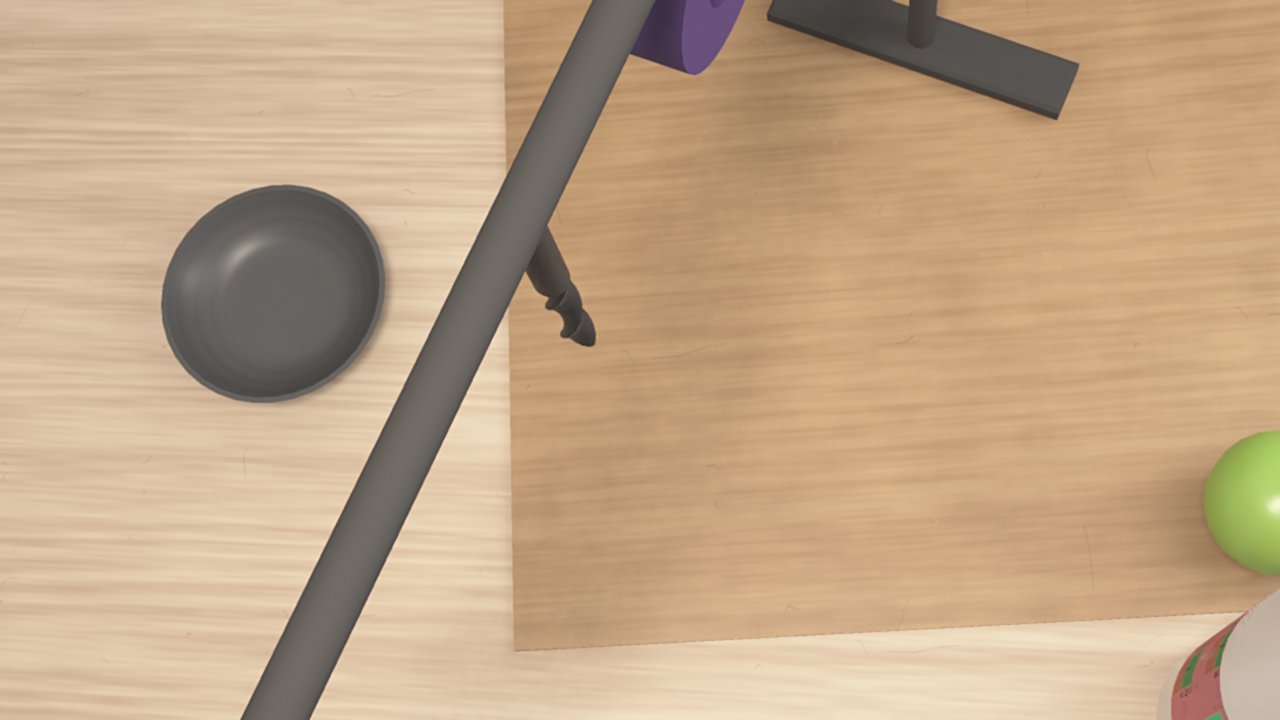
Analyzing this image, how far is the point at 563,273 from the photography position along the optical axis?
0.461m

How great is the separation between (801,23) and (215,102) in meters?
0.321

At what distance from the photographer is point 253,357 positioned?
2.982 ft

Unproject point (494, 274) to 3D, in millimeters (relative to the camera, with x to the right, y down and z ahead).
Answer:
(-34, -20, 404)

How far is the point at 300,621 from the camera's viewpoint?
0.386 m

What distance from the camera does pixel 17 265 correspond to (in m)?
0.945

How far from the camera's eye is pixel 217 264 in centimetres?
92.1

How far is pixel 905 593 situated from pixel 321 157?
1.262ft

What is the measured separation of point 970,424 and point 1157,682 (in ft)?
0.486

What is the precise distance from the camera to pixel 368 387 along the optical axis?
2.957ft

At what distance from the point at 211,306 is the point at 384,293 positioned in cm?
9.9

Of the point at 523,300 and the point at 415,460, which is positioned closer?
the point at 415,460

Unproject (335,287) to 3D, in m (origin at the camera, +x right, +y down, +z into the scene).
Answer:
(-0.159, -0.038, 0.915)

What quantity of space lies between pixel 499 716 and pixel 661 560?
0.108 metres

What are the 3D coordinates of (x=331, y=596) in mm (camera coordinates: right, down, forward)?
(-68, 52, 386)

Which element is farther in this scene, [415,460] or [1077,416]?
[1077,416]

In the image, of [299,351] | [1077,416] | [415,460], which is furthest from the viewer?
[299,351]

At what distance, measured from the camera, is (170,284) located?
90.6 centimetres

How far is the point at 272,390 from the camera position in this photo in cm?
89.0

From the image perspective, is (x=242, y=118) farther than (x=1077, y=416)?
Yes

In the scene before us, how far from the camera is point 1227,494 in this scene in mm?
783

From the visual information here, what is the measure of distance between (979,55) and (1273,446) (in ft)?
0.825

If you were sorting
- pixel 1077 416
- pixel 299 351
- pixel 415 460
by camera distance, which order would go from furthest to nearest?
pixel 299 351 > pixel 1077 416 > pixel 415 460
